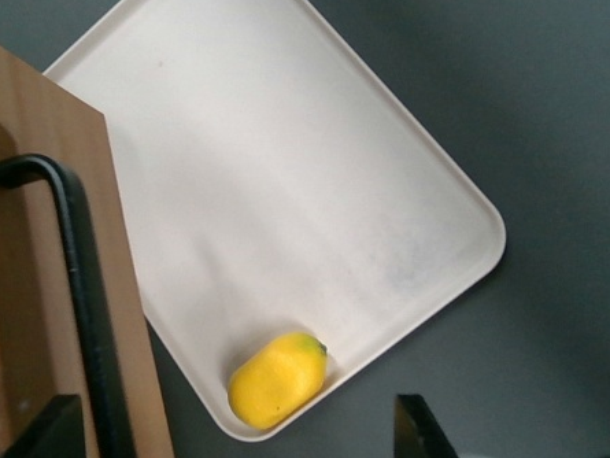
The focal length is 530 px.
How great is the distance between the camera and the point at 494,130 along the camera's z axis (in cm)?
41.1

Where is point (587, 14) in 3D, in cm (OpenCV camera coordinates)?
(21.1, -16.1, 40.7)

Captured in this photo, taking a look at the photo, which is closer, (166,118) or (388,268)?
(388,268)

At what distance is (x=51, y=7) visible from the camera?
0.494 meters

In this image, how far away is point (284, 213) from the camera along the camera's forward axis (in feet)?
1.423

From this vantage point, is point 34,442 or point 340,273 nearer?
point 34,442

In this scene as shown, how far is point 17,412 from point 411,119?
1.117 ft

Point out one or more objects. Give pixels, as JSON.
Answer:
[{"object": "thin black wire handle", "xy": [91, 318]}]

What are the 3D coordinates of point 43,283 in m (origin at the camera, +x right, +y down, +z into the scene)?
(-0.101, 0.021, 0.197)

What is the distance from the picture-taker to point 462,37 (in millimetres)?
421

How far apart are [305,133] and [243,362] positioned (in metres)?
0.194

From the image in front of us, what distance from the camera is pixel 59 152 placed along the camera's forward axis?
247 millimetres

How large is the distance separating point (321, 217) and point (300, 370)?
12.2 cm

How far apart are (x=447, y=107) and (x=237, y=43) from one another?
0.185 m

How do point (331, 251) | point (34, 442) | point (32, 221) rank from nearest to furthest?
point (34, 442), point (32, 221), point (331, 251)

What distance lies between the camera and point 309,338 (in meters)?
0.397

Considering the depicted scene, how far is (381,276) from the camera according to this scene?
41.6cm

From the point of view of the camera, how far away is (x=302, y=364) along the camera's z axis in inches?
14.98
